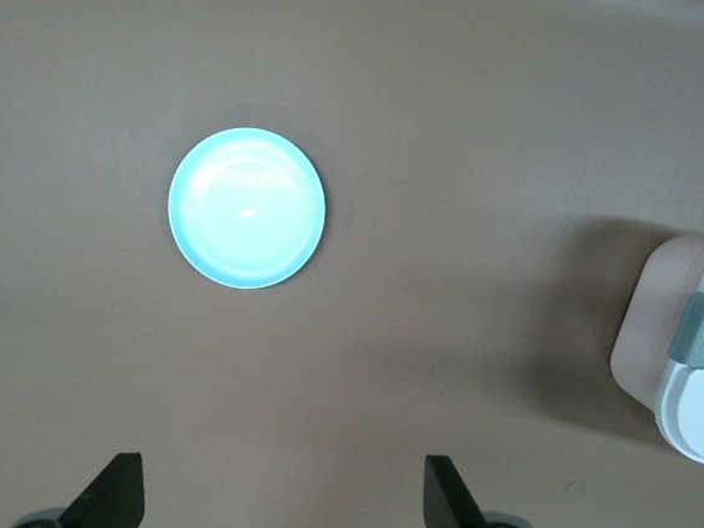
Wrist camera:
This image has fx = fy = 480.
From the image, the width of the light blue plate is estimated at 7.3 in.
